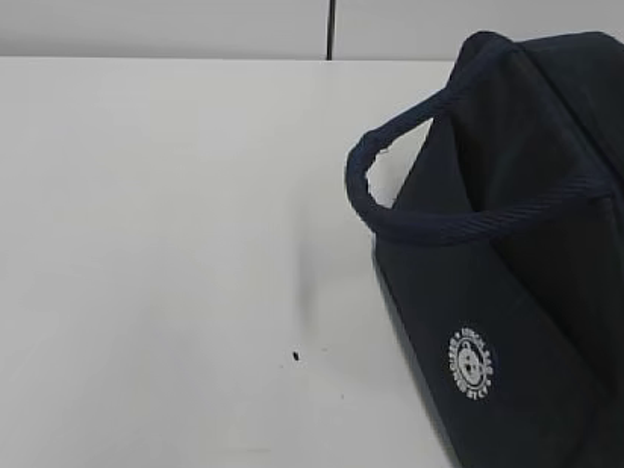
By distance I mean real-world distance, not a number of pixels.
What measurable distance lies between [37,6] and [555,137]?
0.469 metres

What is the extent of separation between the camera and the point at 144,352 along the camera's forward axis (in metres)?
0.430

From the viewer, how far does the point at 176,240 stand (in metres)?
0.487

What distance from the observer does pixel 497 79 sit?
0.349 metres

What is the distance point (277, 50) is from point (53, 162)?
8.78 inches

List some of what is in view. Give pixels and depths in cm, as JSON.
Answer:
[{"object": "bag", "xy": [586, 290], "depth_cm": 29.5}]

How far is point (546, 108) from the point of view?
320 millimetres

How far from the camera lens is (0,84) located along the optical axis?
0.591 m

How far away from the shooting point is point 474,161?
367 mm

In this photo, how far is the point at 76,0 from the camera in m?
0.611

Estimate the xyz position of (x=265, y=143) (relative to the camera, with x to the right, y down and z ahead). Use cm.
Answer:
(-3.5, -6.8, 55.6)

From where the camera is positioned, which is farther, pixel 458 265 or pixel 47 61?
pixel 47 61

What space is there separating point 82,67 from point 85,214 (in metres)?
0.170

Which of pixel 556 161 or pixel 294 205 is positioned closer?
pixel 556 161

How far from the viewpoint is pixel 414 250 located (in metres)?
0.422

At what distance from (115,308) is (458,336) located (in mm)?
201

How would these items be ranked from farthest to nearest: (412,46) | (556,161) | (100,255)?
(412,46) > (100,255) > (556,161)

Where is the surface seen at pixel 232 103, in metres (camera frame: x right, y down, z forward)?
(-0.063, -0.103, 0.587)
